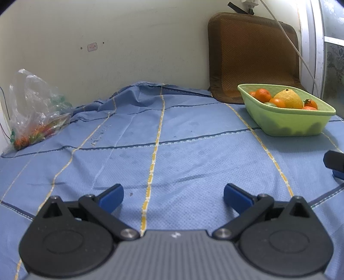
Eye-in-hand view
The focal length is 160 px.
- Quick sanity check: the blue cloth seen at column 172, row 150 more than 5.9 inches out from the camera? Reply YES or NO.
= YES.
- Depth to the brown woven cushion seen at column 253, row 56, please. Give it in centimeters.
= 41.0
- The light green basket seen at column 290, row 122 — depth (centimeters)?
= 19.7
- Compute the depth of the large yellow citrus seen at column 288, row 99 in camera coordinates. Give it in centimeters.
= 22.5
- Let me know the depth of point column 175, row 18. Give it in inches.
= 14.1
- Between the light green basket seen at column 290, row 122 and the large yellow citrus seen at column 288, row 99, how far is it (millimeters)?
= 63
